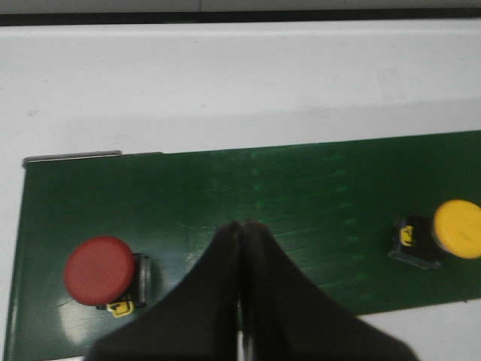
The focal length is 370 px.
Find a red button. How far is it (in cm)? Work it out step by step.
Pixel: (99, 270)
Opposite edges: (77, 248), (122, 293)
Size in the image = √((122 − 77)² + (293 − 248)²) = 64 px
Real size ≈ 3.8 cm
Depth = focal length × real size / size in the image = 370 × 3.8 / 64 = 22.0 cm
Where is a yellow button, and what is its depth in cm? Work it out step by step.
Pixel: (456, 217)
Opposite edges: (457, 199), (457, 256)
Size in the image = 256 − 199 = 57 px
Real size ≈ 3.6 cm
Depth = focal length × real size / size in the image = 370 × 3.6 / 57 = 23.4 cm
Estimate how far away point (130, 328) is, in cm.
6.3
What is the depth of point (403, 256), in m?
0.286
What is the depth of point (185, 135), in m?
0.399
